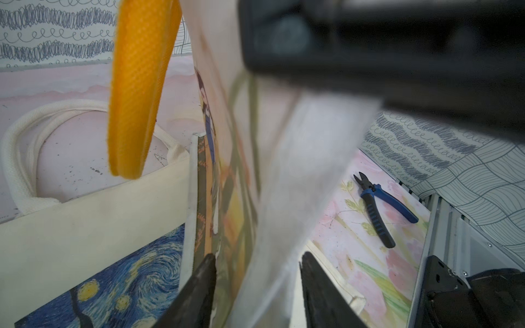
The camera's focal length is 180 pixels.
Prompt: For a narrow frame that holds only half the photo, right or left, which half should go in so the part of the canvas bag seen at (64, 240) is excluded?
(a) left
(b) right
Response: b

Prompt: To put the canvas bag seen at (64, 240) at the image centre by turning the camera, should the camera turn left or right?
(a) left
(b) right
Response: a

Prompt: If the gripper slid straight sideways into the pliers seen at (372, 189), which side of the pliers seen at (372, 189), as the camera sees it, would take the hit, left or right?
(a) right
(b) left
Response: b

